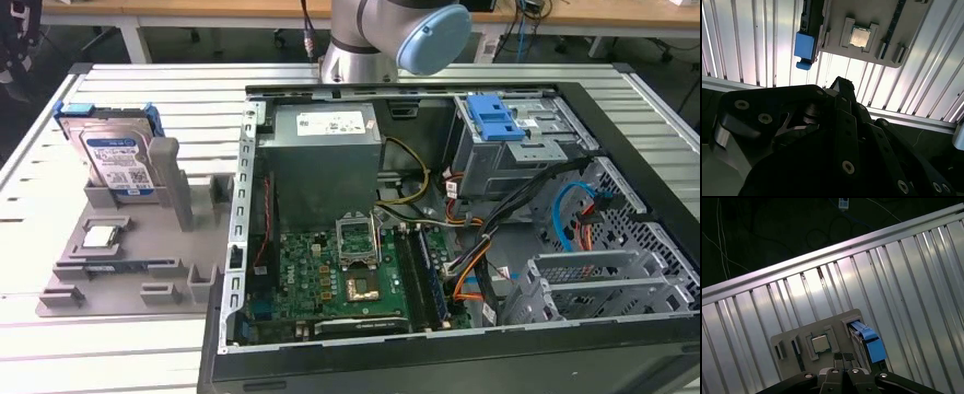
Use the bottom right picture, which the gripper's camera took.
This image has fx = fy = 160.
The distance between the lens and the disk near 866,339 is 8 in.
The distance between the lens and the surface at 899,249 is 15 in.
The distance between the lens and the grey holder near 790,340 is 13 in.
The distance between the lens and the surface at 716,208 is 46 in.
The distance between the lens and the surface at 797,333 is 14 in.
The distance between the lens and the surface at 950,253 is 15 in.
